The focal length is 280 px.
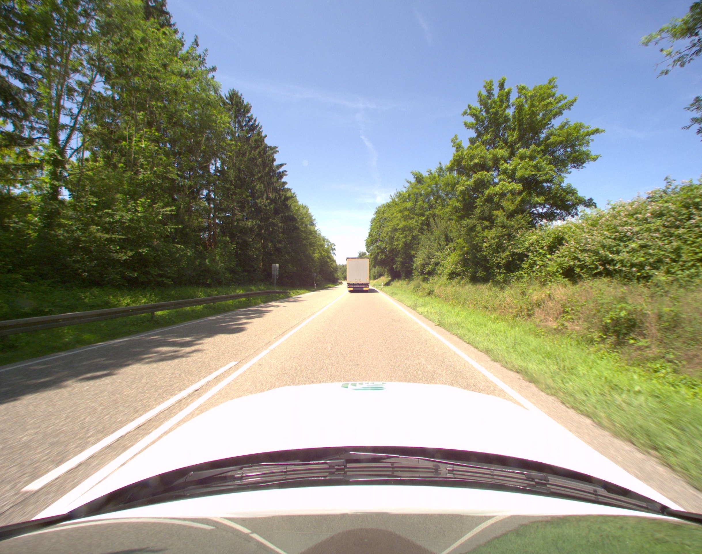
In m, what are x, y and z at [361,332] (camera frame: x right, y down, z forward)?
(0.32, 1.58, 8.09)

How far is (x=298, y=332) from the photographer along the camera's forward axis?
814 cm

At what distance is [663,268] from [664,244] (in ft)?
2.41

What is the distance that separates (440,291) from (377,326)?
45.5 feet

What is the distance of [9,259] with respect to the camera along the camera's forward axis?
33.9ft

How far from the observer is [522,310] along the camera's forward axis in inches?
395

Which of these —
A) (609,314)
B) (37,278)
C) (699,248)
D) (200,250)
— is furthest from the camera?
(200,250)

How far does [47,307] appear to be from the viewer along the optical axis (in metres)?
9.42

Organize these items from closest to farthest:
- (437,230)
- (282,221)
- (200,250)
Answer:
(200,250), (437,230), (282,221)

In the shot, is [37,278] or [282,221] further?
[282,221]

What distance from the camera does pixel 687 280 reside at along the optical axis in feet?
20.7

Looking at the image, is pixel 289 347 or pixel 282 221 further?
pixel 282 221

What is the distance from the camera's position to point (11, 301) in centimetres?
887

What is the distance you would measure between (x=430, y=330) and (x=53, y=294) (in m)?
13.3

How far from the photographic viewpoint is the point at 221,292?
20459mm

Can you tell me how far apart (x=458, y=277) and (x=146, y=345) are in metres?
19.5

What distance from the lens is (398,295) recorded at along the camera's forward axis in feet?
77.3

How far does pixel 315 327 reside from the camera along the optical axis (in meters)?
9.08

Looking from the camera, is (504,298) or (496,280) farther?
(496,280)

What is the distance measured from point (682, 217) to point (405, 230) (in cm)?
3155

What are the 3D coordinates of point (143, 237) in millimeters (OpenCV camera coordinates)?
(-10613, -2014, 14677)

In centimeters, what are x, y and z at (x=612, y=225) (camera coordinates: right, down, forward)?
(829, -161, 855)

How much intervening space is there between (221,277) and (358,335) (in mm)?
19420
